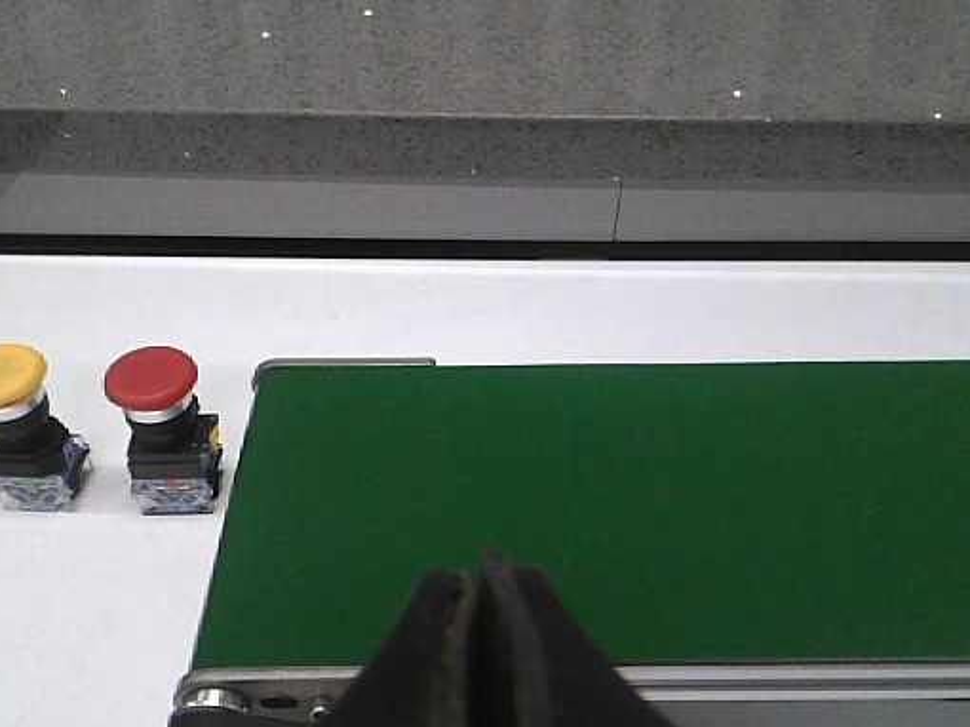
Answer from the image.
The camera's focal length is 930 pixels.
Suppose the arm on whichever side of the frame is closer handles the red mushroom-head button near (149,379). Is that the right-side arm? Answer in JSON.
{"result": "no"}
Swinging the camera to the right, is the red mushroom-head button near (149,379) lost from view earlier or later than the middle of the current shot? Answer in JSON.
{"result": "earlier"}
